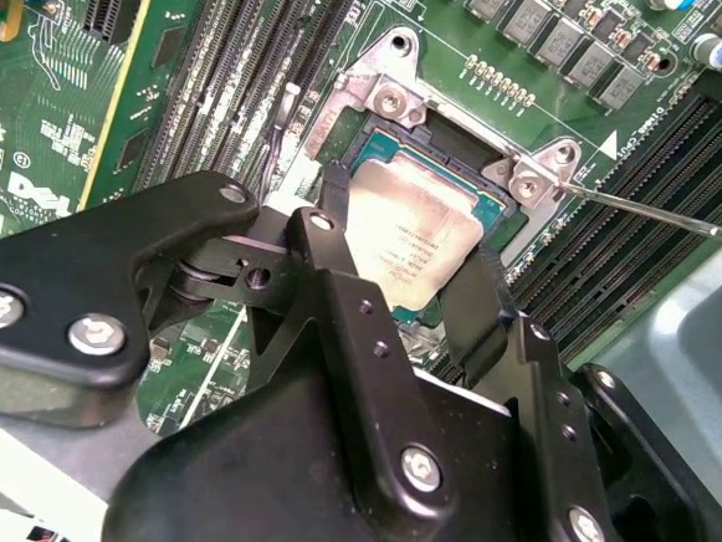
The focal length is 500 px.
Query: Camera-to-cpu at (414, 236) range? Answer in a sentence.
Result: From the viewpoint of this photo, the cpu at (414, 236) is 0.148 m away.
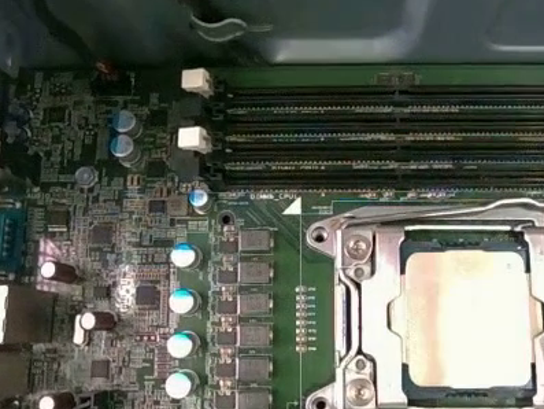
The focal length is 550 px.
Query: Camera-to-point (213, 294) range? Answer in a sentence.
Result: From the viewpoint of this photo, point (213, 294) is 0.182 m away.
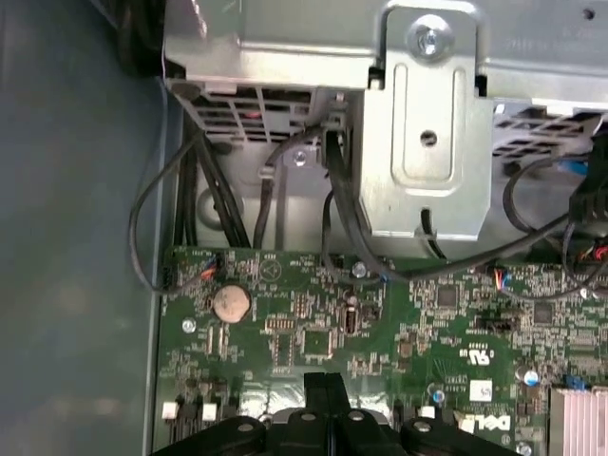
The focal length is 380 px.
Query: Camera-to-motherboard at (399, 319) range? Answer in a sentence.
Result: From the viewpoint of this photo, the motherboard at (399, 319) is 0.215 m away.
